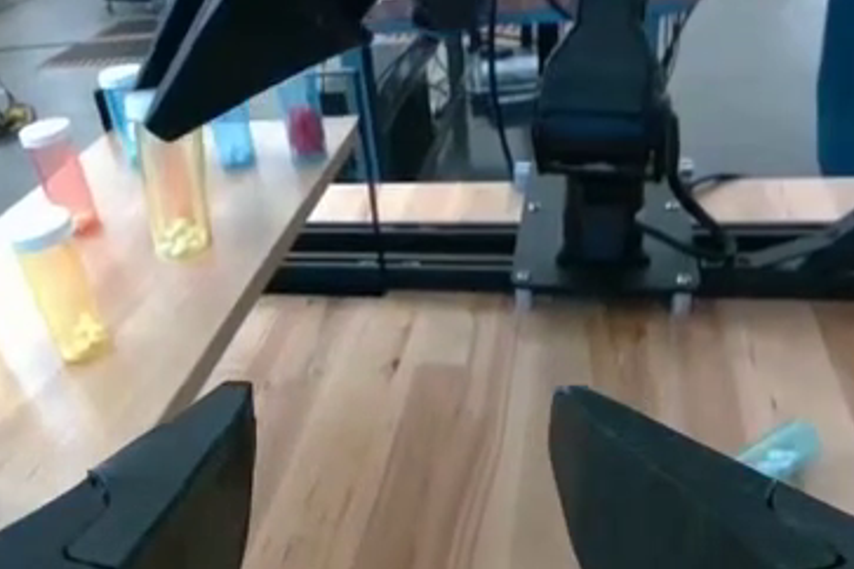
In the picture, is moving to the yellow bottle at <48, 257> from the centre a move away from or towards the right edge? away from
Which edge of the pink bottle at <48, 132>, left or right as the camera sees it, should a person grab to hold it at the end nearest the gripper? right
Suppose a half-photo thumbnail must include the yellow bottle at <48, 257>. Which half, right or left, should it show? left
